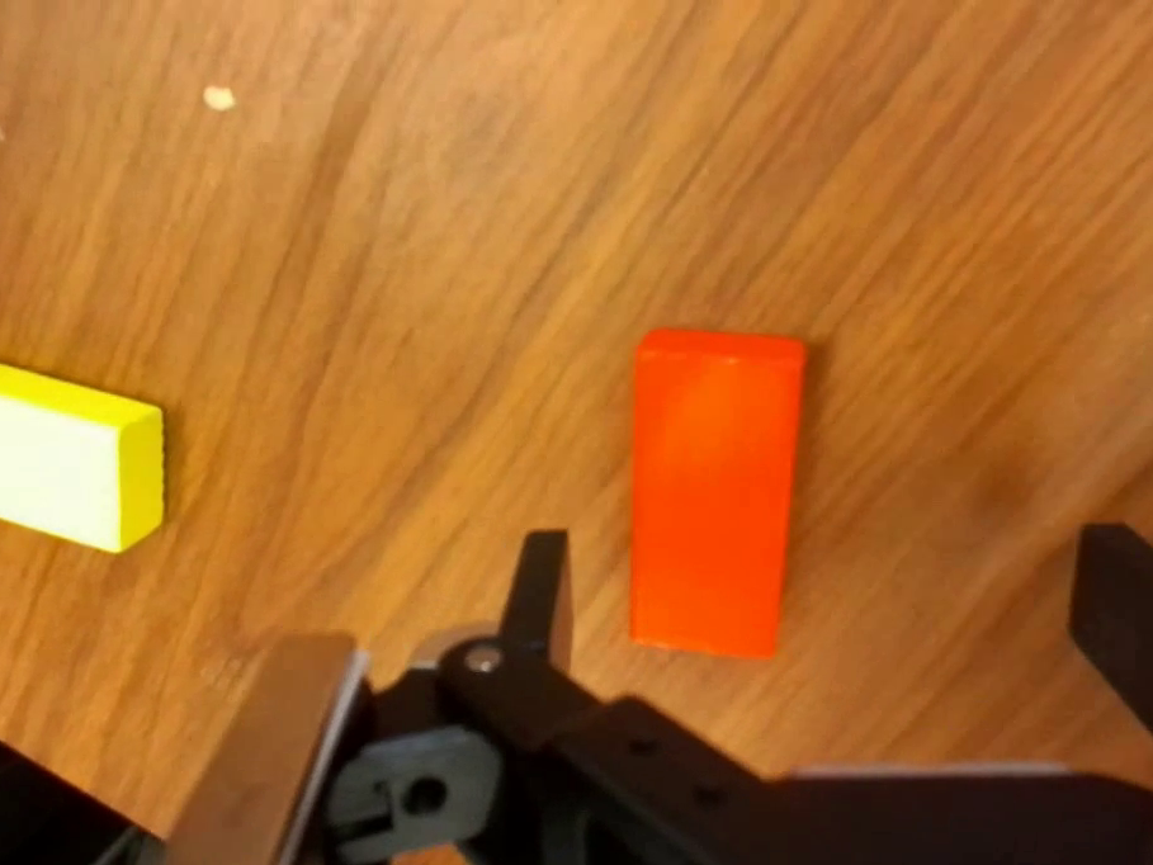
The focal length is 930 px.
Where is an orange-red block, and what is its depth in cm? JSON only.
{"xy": [716, 378], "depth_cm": 16.1}
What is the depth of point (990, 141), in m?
0.15
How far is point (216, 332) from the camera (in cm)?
19.0
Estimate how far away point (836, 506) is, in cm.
18.3
